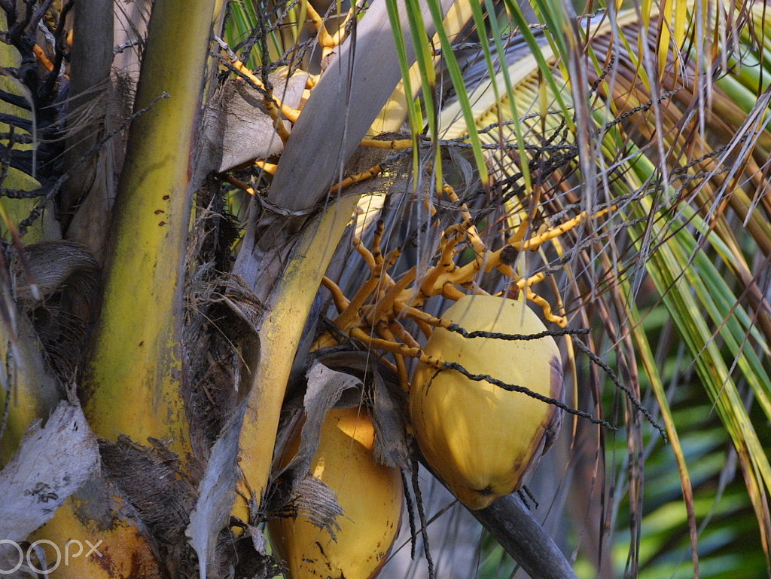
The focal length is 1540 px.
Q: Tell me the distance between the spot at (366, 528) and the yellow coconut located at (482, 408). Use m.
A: about 0.208 m
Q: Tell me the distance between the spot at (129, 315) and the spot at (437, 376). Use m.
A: about 0.345 m
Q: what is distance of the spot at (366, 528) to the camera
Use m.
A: about 1.746 m
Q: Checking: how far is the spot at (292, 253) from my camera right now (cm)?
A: about 171.3 cm
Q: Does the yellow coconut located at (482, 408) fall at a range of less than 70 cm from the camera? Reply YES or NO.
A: NO
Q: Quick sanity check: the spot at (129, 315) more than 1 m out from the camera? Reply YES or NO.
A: YES
